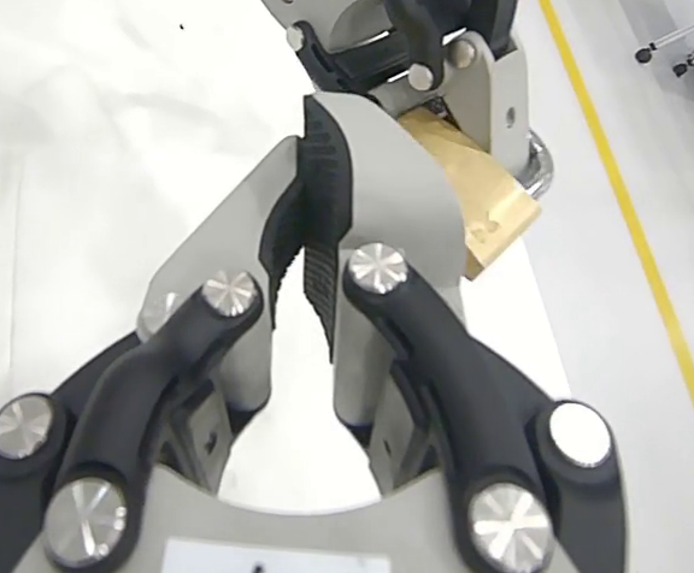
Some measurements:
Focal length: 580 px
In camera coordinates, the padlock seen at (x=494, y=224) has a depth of 15 centimetres.
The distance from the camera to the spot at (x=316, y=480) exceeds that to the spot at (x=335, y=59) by 18 centimetres.
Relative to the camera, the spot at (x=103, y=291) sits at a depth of 30 centimetres.
